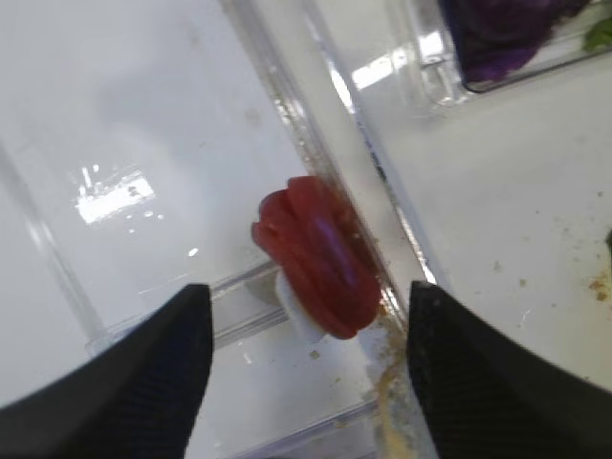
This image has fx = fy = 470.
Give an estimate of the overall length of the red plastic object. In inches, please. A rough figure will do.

3 inches

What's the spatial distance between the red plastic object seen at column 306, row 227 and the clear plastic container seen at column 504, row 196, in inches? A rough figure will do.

5 inches

